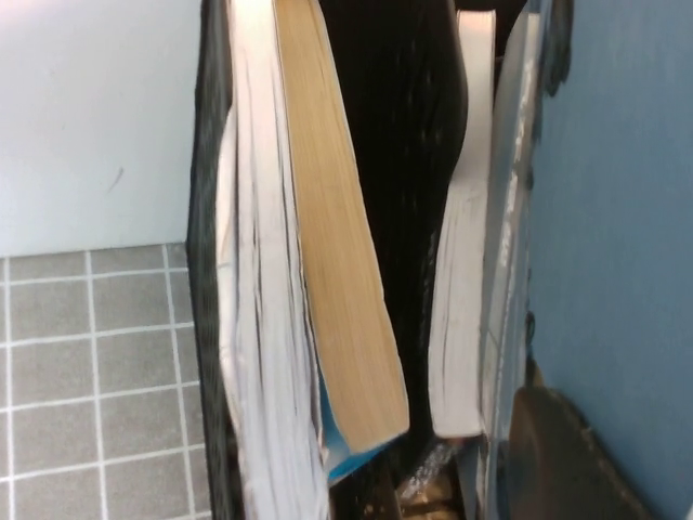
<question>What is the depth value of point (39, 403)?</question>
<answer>42.5 centimetres</answer>
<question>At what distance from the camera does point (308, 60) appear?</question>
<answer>23.0 centimetres</answer>
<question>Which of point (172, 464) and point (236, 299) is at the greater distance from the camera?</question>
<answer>point (172, 464)</answer>
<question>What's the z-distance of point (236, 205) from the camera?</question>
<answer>17.6 centimetres</answer>
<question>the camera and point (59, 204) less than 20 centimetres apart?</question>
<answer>no</answer>
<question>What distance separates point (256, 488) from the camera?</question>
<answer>14.9 centimetres</answer>
